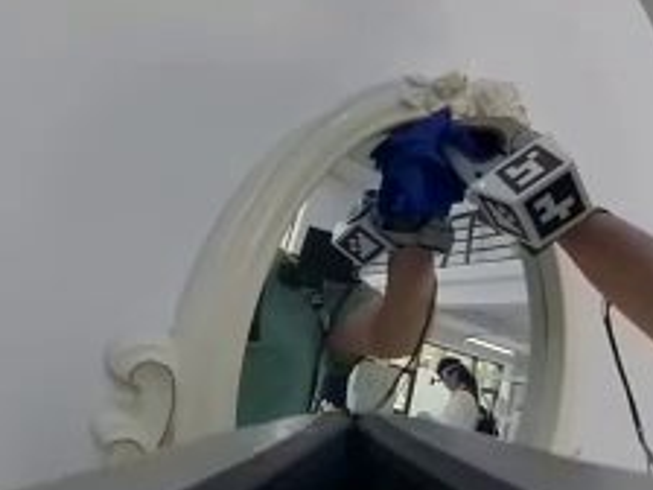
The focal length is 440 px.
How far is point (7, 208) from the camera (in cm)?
28.4
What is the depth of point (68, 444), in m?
0.271
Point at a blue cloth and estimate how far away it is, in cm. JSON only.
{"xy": [421, 185], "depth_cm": 49.2}
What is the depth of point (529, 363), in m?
0.603
